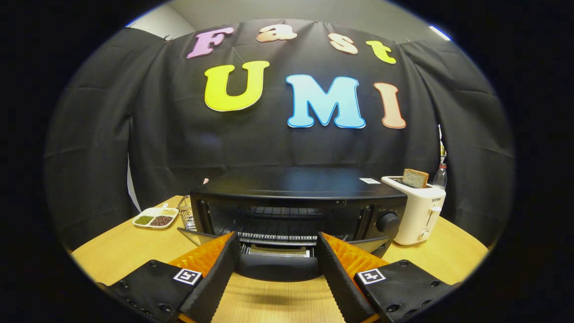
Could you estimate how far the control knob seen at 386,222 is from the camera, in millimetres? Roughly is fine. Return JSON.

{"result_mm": 179}

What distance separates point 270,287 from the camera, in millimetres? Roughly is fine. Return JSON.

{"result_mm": 186}

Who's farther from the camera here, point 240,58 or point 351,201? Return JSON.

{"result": "point 240,58"}

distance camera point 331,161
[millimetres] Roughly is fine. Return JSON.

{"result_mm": 673}

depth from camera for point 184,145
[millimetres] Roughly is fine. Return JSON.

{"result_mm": 624}

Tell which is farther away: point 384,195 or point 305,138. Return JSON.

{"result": "point 305,138"}

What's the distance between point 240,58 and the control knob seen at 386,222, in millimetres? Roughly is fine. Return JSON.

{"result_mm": 893}

